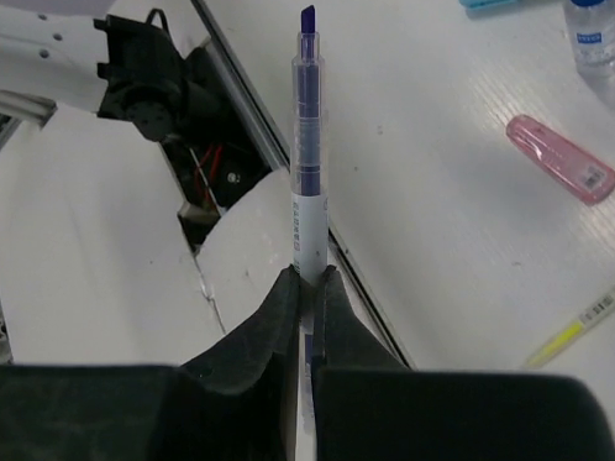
farther one between the surface at <464, 74> and the surface at <237, 333>: The surface at <464, 74>.
farther object (the surface at <600, 195> | the surface at <346, 210>): The surface at <346, 210>.
depth to the surface at <142, 216>: 23.1 inches.
